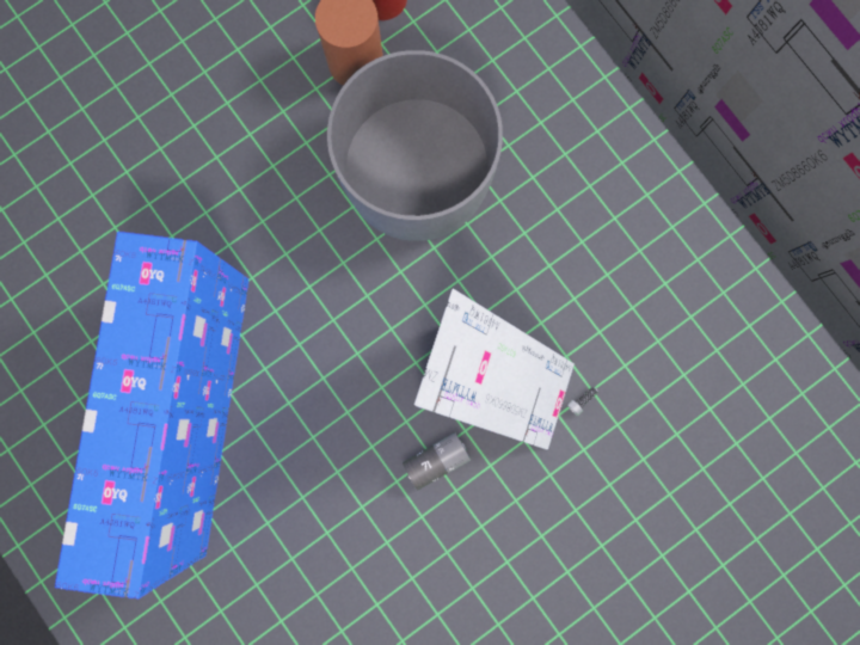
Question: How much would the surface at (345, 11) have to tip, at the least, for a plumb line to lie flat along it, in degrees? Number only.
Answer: 90

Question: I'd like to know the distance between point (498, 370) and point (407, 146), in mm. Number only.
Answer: 233

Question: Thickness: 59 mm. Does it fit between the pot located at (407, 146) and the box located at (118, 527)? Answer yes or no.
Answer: Yes

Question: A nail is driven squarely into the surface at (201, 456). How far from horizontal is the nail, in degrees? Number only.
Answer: 0

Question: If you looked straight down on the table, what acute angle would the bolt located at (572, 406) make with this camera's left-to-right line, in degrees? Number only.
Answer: 42

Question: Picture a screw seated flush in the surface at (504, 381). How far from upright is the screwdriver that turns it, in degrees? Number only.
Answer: 58

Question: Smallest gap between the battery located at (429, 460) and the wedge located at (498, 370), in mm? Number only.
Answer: 11

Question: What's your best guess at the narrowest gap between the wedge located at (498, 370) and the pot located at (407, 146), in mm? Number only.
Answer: 70

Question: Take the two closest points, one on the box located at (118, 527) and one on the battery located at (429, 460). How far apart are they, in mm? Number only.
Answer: 151

